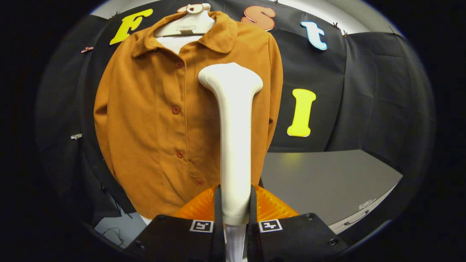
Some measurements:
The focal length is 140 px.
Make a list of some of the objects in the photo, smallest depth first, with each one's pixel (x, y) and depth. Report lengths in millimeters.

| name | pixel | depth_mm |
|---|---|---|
| brown button-up shirt | [157, 127] | 245 |
| yellow letter | [299, 127] | 771 |

